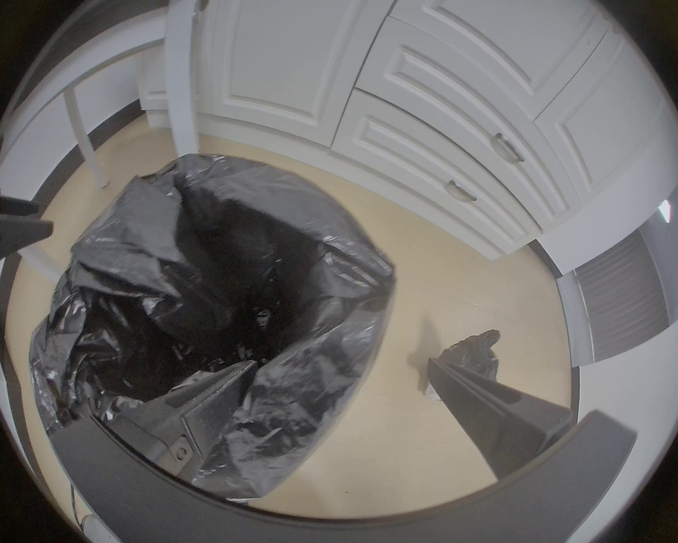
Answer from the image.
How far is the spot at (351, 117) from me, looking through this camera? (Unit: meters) About 0.369 m
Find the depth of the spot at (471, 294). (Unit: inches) About 21.0 in
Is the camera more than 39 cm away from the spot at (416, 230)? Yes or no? Yes
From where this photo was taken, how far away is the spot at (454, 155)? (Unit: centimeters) About 38.0 cm
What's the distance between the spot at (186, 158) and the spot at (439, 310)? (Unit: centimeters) About 56.5 cm
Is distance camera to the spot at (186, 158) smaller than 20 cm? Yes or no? Yes
